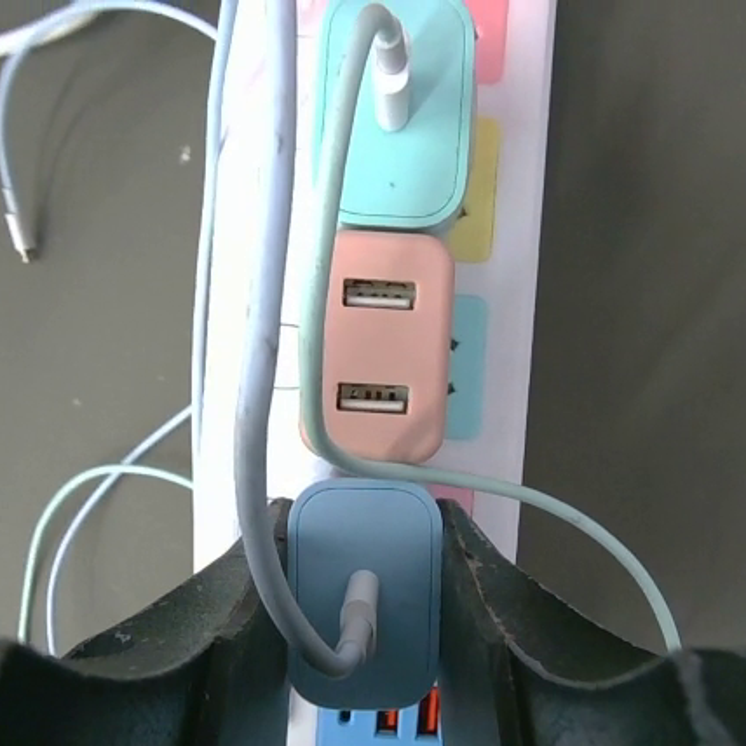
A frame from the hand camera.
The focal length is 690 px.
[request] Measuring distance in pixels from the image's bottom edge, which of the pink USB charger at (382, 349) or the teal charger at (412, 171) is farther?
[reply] The teal charger.
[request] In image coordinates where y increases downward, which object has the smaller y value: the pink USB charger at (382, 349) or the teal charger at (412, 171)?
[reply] The teal charger.
